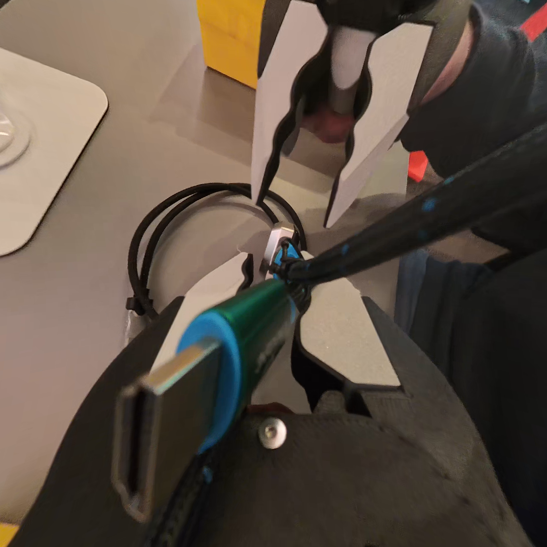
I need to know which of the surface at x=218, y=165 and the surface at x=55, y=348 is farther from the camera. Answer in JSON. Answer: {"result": "surface at x=218, y=165"}
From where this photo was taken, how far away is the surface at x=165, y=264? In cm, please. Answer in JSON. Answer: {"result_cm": 24.6}
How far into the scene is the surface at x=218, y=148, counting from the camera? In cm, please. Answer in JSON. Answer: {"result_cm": 29.8}
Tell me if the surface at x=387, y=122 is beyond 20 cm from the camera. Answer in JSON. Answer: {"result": false}
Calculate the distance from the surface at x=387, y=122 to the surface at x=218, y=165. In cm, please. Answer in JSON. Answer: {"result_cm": 22.9}
